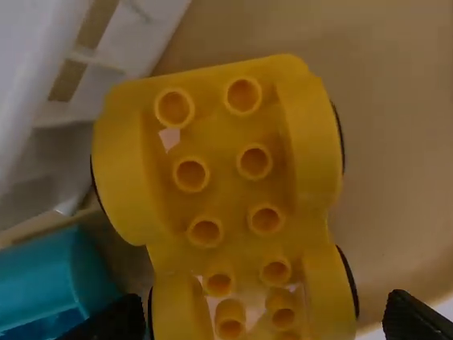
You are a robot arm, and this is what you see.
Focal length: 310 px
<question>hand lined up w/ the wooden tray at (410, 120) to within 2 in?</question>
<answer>No.</answer>
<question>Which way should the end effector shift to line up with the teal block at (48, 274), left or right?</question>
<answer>left</answer>
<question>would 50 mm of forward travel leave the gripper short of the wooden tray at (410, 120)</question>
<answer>No.</answer>
